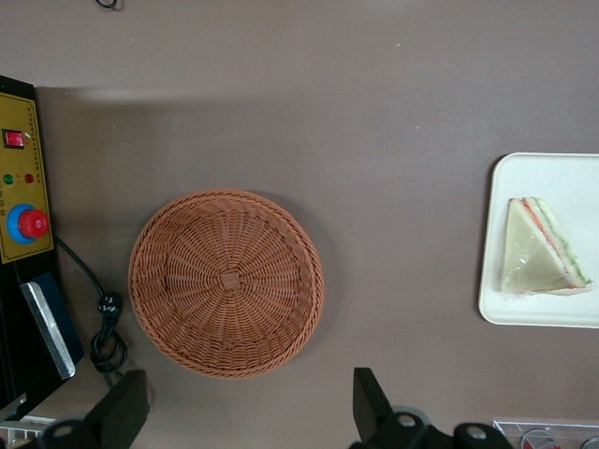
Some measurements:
Q1. Would the sandwich survive a crop that discards the right half of the image?
A1. no

Q2. To set a sponge in the opposite half of the image from the sandwich, should the robot put it in the right or left half?
A2. left

